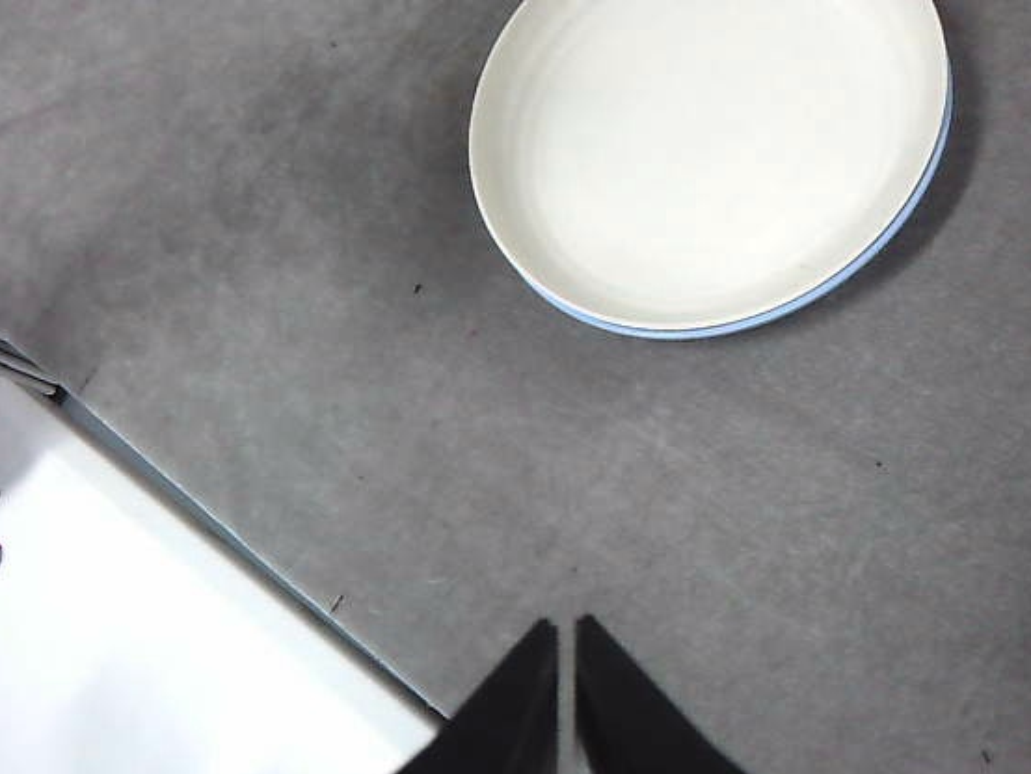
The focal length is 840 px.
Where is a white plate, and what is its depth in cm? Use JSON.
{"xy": [706, 160], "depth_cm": 37.8}
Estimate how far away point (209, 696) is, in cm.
39.0
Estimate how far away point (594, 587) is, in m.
0.34
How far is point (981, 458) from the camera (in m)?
0.31
